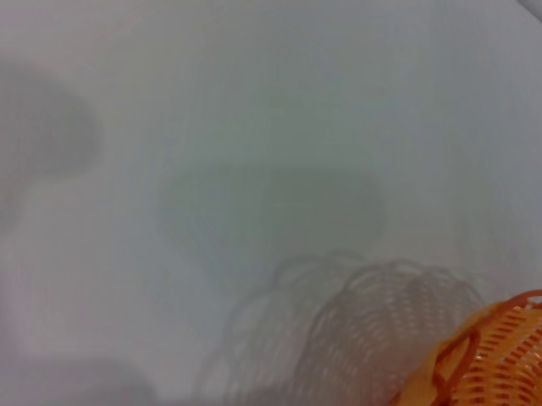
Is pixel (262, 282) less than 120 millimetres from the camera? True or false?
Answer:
false
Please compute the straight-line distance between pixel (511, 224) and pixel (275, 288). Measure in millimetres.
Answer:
210 millimetres
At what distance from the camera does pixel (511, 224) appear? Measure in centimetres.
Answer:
34.2 centimetres
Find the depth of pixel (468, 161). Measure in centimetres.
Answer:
32.2 centimetres
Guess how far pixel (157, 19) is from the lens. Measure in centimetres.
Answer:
19.4 centimetres
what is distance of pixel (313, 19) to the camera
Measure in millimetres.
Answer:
253 millimetres
